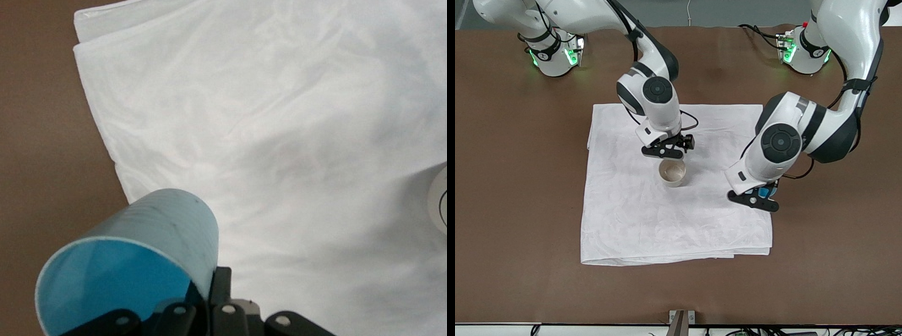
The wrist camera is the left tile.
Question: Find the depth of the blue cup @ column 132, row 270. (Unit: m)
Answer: Around 0.19 m.

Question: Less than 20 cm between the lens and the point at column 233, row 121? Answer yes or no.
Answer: no

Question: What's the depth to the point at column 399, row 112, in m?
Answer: I'd estimate 0.31 m.

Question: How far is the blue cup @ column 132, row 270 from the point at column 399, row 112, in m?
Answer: approx 0.28 m

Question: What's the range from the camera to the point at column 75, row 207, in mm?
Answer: I'd say 364 mm.

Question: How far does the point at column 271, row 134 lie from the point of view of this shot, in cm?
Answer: Around 33 cm.

